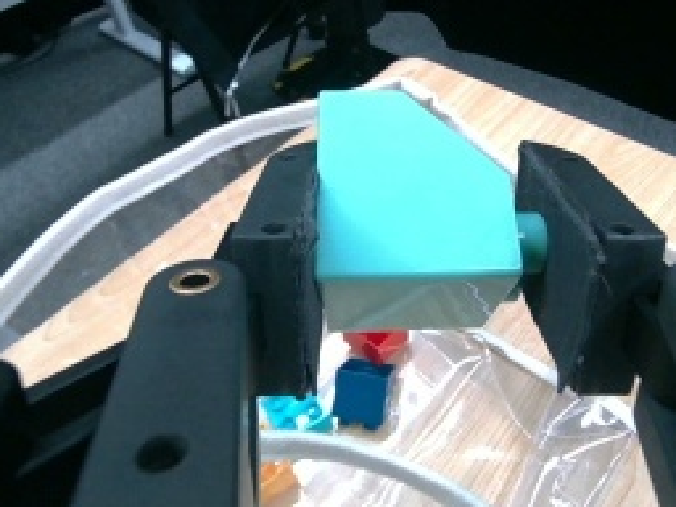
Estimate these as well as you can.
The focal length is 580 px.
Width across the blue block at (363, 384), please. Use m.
About 0.030 m, judging by the image.
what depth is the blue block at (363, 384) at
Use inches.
I'd estimate 13.3 in.
